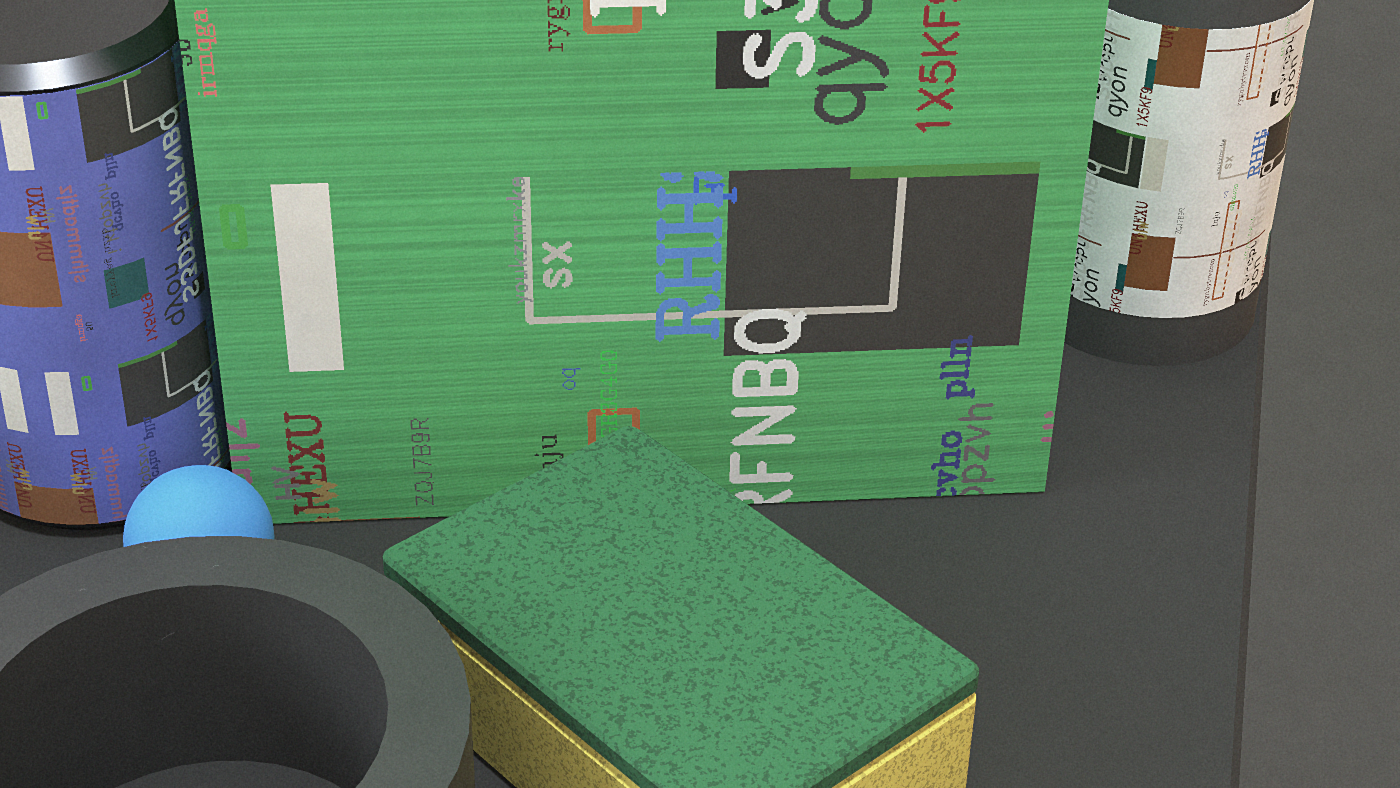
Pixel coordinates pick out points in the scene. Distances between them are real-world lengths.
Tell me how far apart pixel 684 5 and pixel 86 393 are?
6.30 inches

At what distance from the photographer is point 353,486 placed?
0.56 meters

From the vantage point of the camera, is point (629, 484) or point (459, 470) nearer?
point (629, 484)

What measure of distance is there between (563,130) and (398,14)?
0.142ft

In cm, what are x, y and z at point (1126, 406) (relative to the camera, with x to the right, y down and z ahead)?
(10.8, 0.3, 60.8)

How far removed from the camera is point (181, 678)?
48.6 cm

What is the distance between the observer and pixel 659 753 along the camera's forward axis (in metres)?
0.45

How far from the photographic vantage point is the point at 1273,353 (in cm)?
216.3

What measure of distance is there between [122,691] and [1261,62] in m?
0.30

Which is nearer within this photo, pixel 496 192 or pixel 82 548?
pixel 496 192

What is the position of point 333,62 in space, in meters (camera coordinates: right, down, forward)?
(-0.075, -0.068, 0.493)

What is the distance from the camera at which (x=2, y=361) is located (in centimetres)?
52.9

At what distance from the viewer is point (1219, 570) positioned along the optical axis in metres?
0.56

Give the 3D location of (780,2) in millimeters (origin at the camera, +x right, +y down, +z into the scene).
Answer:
(17, -80, 494)

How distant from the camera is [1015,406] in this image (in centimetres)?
56.2

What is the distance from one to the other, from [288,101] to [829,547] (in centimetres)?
16.3

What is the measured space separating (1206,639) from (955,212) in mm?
111

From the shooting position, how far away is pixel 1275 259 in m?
2.29

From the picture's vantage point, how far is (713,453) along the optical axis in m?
0.56

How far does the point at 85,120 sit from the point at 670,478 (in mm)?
144
